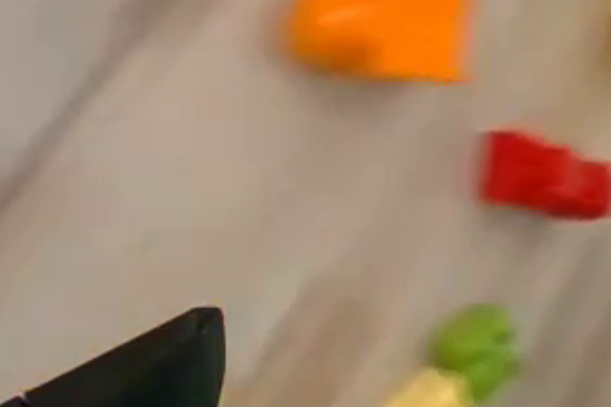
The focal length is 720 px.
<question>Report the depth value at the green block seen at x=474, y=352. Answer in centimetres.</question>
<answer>30.0 centimetres</answer>
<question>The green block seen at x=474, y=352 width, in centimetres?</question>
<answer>3.8 centimetres</answer>
